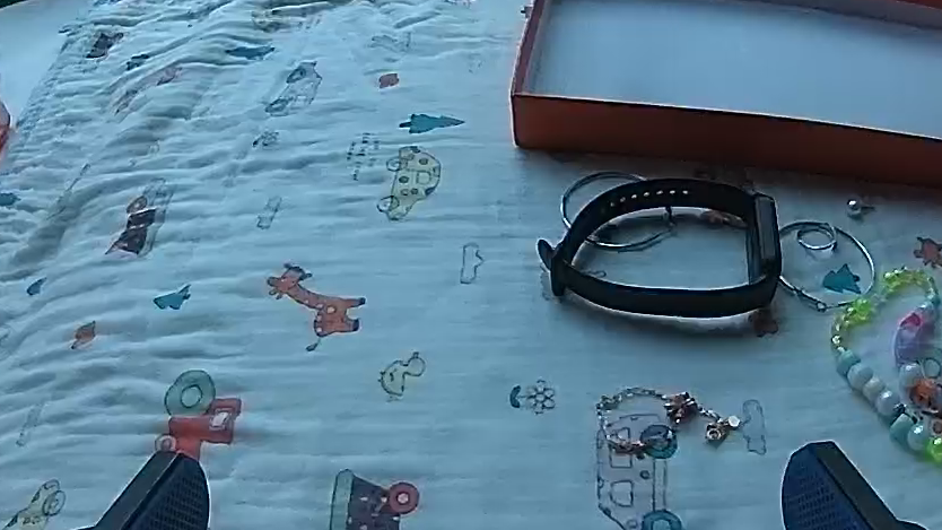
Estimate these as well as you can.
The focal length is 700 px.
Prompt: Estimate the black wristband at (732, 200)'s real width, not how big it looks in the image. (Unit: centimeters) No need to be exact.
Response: 10 cm

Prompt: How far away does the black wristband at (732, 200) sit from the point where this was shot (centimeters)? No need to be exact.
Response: 29 cm

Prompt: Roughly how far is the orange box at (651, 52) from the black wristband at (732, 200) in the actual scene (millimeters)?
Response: 143 mm

